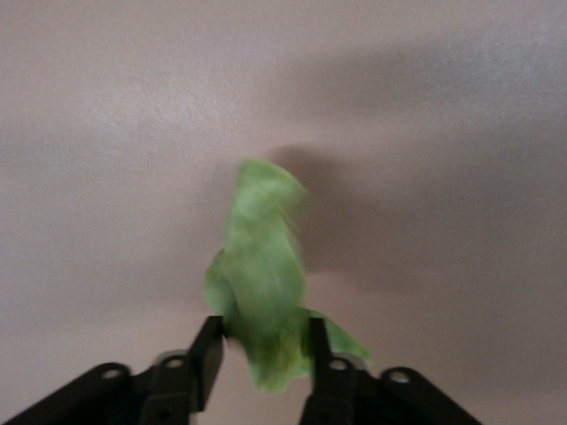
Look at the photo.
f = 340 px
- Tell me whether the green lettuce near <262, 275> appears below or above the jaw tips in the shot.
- Above
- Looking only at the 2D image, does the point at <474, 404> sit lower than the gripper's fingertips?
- Yes
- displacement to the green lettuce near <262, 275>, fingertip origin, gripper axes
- Left 0.0in / up 1.4in / back 0.3in
